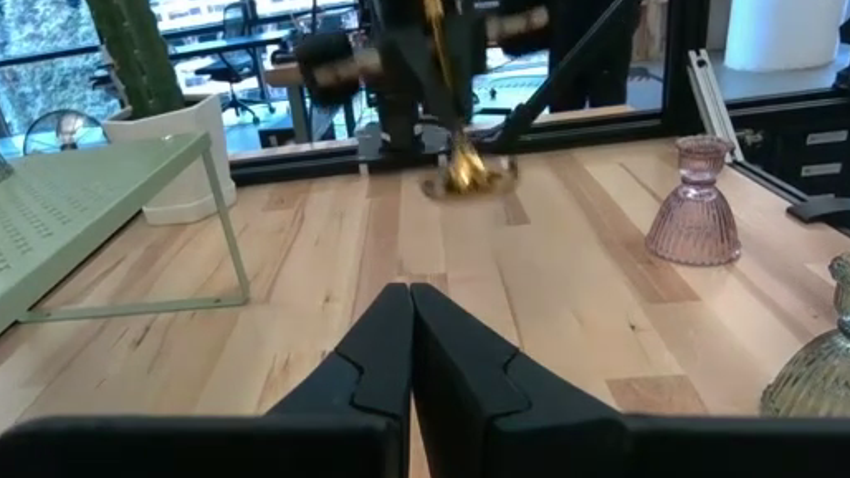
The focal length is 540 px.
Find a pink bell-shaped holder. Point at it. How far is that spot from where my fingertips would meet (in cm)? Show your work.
Where the fingertips would meet: at (412, 312), depth ≈ 11.0 cm
Pink bell-shaped holder: at (692, 239), depth ≈ 43.0 cm
Ahead = object depth - fingertip depth = 43.0 - 11.0 = 32.0 cm
Right of the fingertips ≈ 25.7 cm
Down from the fingertips ≈ -0.3 cm
Total distance = sqrt(ahead^2 + right^2 + down^2) = sqrt(32.0^2 + 25.7^2 + (-0.3)^2) = 41.0 cm
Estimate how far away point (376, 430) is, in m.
0.035
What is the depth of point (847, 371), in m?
0.255
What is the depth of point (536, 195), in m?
0.607
